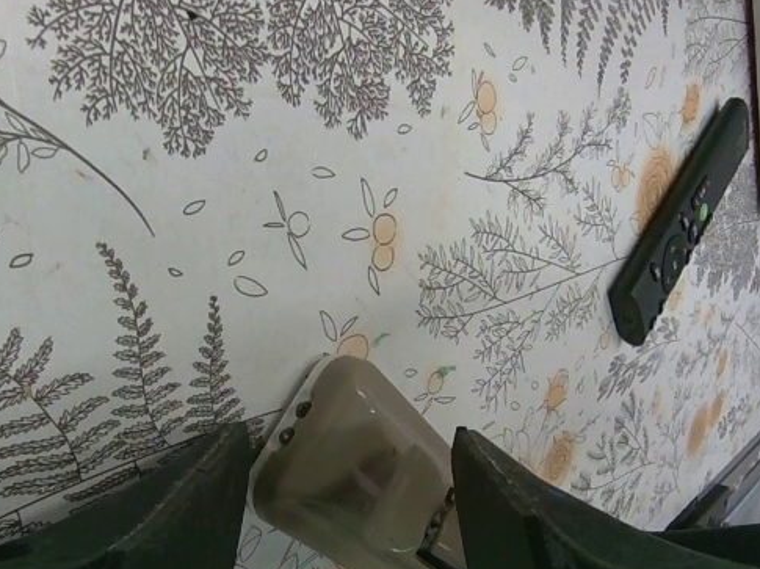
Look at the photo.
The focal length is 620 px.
Estimate how much forward motion is left before the fingertips draw even with the remote control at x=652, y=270. Give it in metres. 0.138 m
The remote control sideways from the fingers: how far in metres? right: 0.140 m
